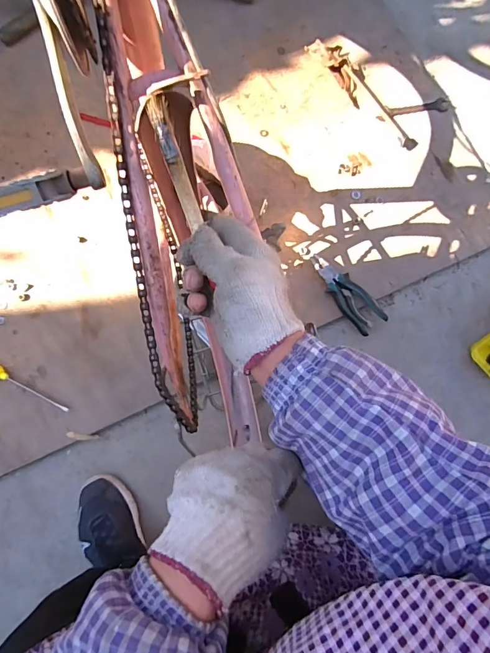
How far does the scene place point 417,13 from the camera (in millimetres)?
990

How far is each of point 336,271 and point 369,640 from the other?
0.664 m

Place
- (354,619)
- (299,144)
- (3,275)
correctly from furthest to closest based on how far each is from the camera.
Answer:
1. (299,144)
2. (3,275)
3. (354,619)

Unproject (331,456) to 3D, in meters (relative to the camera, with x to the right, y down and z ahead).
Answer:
(0.064, 0.096, 0.298)

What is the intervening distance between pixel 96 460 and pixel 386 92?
1.000 meters

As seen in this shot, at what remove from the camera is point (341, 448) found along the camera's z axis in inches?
11.40

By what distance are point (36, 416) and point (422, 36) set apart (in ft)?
3.999

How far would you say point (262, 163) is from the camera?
88.1cm

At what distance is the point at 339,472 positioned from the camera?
29.9cm

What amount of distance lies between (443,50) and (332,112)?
0.340m

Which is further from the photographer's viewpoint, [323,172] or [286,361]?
[323,172]

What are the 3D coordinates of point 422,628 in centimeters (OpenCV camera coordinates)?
(9.0, 15.2, 20.4)

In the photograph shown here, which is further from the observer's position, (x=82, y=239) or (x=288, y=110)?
(x=288, y=110)

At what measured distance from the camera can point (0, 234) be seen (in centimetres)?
81.9

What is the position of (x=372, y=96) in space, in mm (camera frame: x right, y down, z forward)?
(284, -510, 897)

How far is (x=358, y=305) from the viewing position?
828mm

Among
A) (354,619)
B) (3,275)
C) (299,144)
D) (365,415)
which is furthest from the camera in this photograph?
(299,144)

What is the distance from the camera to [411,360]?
83.8cm

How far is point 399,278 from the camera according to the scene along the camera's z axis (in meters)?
0.847

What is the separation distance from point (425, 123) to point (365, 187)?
0.660 feet

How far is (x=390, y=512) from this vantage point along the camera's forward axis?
26.7 cm

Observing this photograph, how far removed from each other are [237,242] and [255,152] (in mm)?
613
